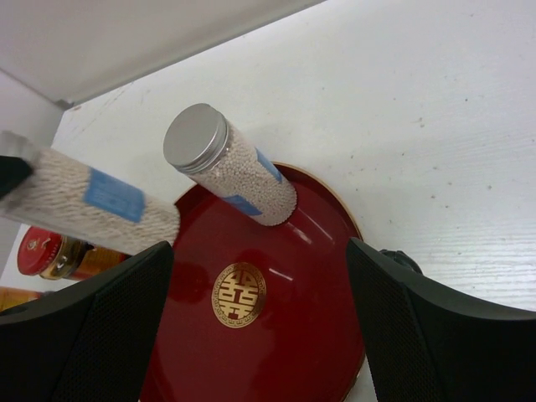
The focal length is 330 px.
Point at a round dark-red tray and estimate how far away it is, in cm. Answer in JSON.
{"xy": [300, 352], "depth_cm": 30.7}
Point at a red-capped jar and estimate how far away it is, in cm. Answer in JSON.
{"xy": [48, 255], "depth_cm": 33.9}
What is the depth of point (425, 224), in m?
0.298
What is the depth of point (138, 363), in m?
0.110
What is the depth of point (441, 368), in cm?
6.5
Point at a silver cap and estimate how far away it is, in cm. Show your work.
Pixel: (196, 136)
Edges: (174, 166), (217, 111)
Apparent span = sqrt((217 - 174)**2 + (166 - 111)**2) = 70 px
Real span ~ 5.4 cm
Distance = focal length * real span / apparent span = 330 * 5.4 / 70 = 25.5 cm
